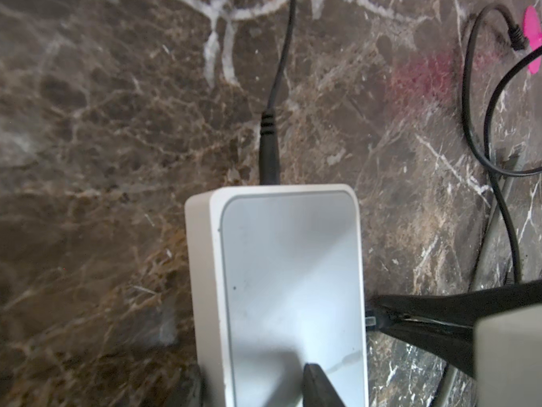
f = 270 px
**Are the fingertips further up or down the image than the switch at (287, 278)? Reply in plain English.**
The fingertips are further down in the image.

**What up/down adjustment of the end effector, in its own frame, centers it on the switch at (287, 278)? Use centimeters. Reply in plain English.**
Move 3 cm up.

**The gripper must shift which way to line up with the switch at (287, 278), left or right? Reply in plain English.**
Right for the switch at (287, 278).

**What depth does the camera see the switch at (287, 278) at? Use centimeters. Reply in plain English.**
Close to 9 cm.

